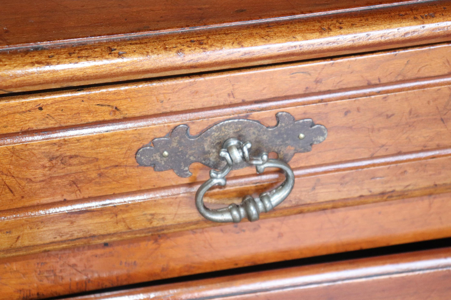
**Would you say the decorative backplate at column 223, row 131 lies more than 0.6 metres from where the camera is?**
no

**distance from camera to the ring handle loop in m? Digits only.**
0.277

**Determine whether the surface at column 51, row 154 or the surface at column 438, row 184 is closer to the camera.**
surface at column 51, row 154

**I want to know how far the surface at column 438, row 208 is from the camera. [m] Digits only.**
0.338

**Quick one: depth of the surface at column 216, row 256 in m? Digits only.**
0.329

